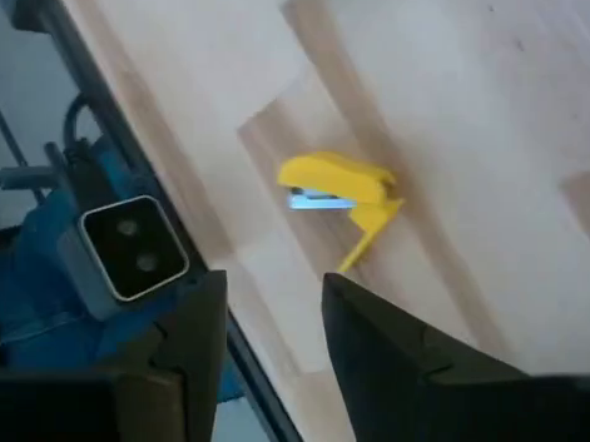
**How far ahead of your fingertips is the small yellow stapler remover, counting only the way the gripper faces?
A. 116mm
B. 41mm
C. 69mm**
B.

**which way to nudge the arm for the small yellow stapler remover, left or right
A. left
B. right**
B.

